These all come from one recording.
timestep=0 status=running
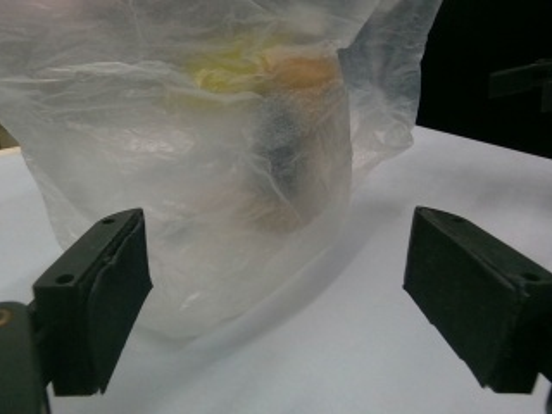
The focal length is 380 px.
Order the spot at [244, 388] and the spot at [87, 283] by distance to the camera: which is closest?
The spot at [87, 283]
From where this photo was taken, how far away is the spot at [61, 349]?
About 6.4 cm
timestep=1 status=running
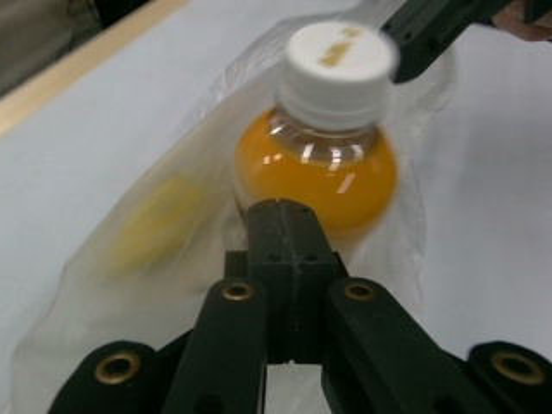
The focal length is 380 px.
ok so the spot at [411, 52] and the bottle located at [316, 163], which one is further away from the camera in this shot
The spot at [411, 52]
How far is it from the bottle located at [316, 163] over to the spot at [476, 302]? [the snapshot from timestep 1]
About 18.4 cm
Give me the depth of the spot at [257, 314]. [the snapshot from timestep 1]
About 6.5 cm
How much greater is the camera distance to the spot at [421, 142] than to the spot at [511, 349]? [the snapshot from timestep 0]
About 46.1 cm
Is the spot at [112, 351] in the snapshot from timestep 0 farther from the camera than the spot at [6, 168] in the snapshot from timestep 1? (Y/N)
N
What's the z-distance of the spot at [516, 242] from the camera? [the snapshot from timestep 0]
About 33.2 cm
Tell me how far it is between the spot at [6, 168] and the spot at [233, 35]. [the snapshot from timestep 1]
About 26.3 cm
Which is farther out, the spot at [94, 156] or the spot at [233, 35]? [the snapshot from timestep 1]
The spot at [233, 35]
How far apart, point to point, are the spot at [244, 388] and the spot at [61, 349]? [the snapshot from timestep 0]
About 13.7 cm
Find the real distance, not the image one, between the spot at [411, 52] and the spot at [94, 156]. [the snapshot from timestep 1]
About 24.3 cm
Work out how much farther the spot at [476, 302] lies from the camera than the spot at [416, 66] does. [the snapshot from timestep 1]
About 7.3 cm
